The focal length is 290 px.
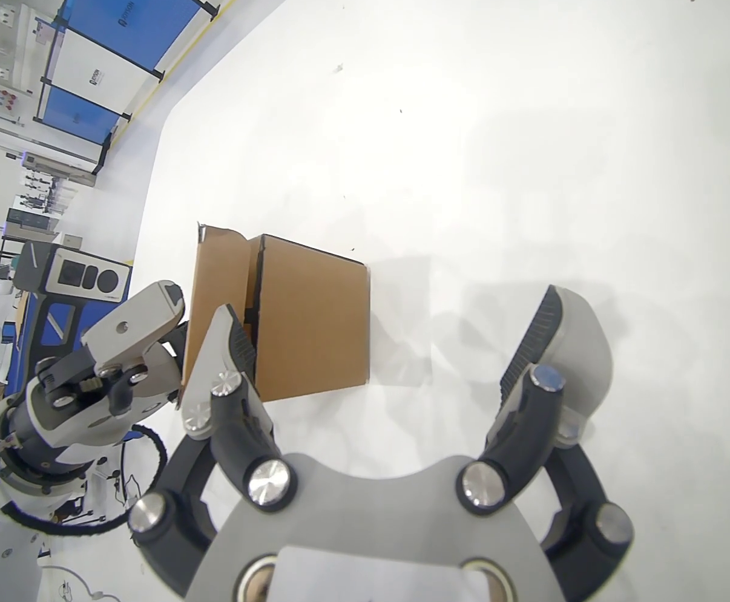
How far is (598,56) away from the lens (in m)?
0.14

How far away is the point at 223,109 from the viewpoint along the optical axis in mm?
413

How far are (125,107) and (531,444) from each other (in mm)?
5789

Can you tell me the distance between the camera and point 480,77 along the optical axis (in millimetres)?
176

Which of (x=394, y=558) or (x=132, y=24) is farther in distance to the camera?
(x=132, y=24)

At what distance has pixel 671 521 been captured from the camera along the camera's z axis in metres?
0.10

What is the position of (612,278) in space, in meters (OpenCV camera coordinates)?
(0.112, -0.010, 0.127)

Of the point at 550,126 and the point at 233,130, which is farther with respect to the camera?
the point at 233,130

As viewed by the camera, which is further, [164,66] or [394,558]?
[164,66]

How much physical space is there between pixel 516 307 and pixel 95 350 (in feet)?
0.67

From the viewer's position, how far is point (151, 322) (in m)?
0.13

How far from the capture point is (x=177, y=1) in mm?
2687

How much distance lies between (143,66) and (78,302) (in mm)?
4967

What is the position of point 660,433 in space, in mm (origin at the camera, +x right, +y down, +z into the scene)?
(119, 54, 111)

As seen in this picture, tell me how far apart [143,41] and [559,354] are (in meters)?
4.98

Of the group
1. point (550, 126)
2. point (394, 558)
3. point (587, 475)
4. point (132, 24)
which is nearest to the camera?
point (394, 558)

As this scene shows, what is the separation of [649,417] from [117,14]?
191.27 inches

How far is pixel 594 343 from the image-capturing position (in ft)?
0.26

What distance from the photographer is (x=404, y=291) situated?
0.19 meters

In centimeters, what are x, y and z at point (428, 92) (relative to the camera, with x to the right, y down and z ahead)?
(4.7, -15.0, 20.0)

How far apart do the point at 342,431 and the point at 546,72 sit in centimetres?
25.4

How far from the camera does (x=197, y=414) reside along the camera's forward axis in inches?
3.08

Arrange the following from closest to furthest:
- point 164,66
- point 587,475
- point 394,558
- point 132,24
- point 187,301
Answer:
point 394,558
point 587,475
point 187,301
point 132,24
point 164,66
